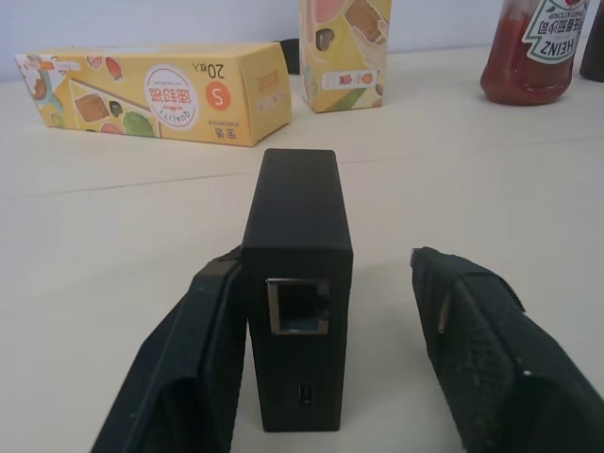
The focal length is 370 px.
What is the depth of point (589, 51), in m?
0.376
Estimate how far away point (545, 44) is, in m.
0.296
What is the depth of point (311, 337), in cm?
8.2
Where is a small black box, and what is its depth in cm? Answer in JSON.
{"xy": [296, 249], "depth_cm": 7.3}
